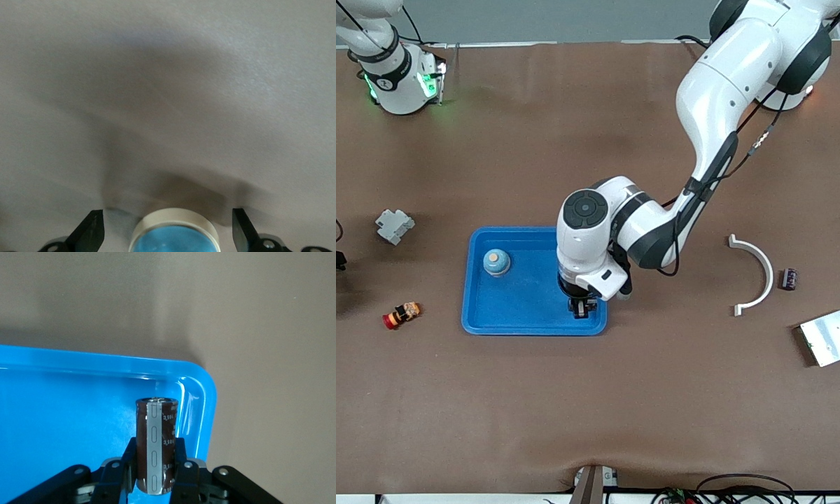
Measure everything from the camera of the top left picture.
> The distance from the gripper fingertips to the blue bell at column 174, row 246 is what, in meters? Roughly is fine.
The fingertips are 0.04 m from the blue bell at column 174, row 246.
